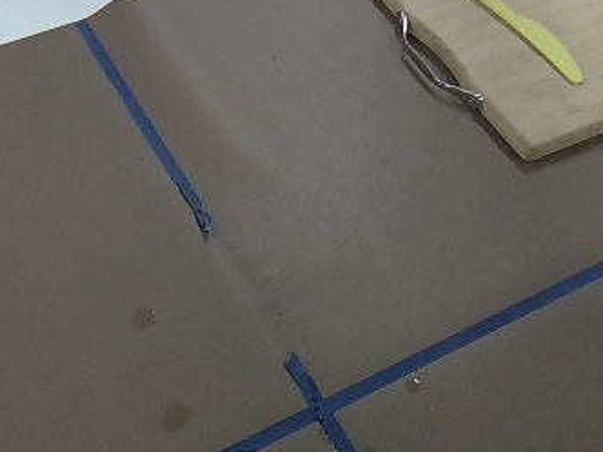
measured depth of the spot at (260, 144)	0.626 m.
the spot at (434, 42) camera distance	0.679 m.
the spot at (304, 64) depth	0.679 m.
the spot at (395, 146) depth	0.629 m.
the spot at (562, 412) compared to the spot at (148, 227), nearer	The spot at (562, 412).
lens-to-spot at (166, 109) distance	0.644 m.
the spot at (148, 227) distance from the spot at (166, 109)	0.112 m.
